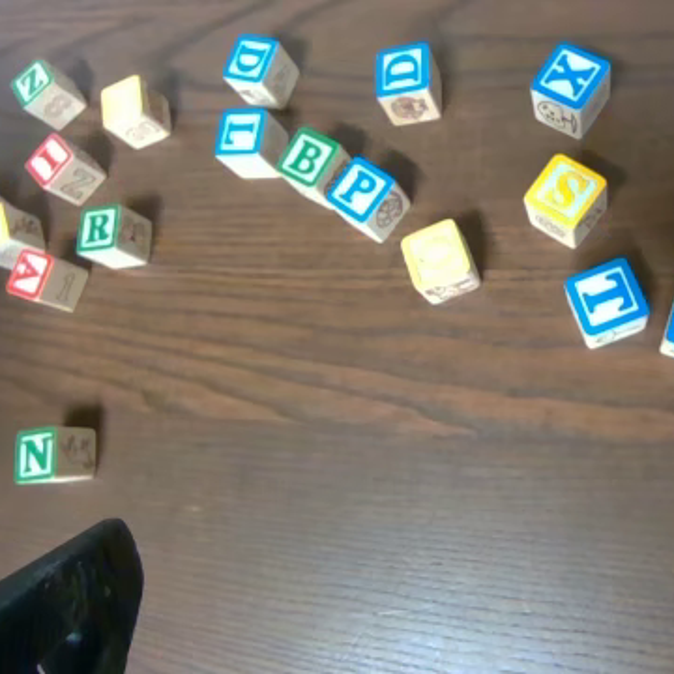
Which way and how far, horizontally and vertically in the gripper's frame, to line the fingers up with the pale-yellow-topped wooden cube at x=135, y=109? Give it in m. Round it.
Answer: left: 0.19 m, then up: 0.04 m
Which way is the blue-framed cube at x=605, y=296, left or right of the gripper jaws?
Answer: right
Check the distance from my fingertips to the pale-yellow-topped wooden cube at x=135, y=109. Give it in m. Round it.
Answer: 0.39 m
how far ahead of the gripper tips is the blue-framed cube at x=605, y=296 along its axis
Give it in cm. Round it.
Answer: 19 cm
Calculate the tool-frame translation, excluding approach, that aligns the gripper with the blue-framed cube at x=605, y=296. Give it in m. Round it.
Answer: right: 0.08 m, then down: 0.03 m
